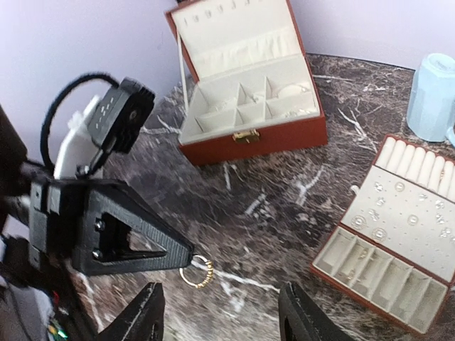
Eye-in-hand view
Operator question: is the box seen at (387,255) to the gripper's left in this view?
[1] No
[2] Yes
[1] No
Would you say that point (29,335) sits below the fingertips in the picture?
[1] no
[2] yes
[2] yes
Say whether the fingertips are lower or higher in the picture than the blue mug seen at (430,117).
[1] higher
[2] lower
[2] lower
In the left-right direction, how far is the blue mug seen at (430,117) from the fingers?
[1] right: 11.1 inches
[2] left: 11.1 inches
[1] right: 11.1 inches
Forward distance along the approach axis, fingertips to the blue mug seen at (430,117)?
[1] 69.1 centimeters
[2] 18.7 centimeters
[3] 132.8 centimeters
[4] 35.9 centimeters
[2] 18.7 centimeters
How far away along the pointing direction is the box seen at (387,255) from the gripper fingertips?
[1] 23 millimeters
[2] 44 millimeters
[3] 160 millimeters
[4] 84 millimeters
[4] 84 millimeters
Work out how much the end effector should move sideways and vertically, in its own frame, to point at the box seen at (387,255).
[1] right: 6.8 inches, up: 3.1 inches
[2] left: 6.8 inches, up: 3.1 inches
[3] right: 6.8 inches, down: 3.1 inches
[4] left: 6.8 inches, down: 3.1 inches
[3] right: 6.8 inches, down: 3.1 inches
